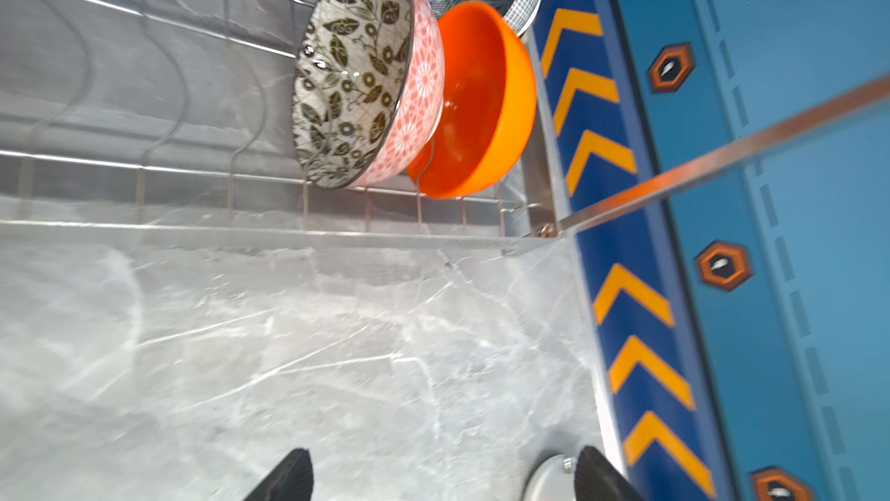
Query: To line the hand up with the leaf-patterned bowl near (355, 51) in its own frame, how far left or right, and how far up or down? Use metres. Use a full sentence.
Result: In the gripper's own frame, pointing the fingers straight at the leaf-patterned bowl near (355, 51) calls for a shift of 0.062 metres left and 0.107 metres up.
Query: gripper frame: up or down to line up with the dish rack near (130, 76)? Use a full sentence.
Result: In the end effector's frame, pointing straight at the dish rack near (130, 76) requires the gripper to move up.
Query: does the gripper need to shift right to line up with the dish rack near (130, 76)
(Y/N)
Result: N
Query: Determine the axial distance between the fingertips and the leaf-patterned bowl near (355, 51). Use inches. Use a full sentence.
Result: Projected onto the approach axis, the distance from the fingertips to the leaf-patterned bowl near (355, 51) comes to 7.9 inches.
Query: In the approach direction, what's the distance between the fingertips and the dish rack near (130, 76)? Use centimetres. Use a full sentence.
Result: Counting only the direction the gripper points, the dish rack near (130, 76) is ahead of the jaw tips by 17.2 centimetres.
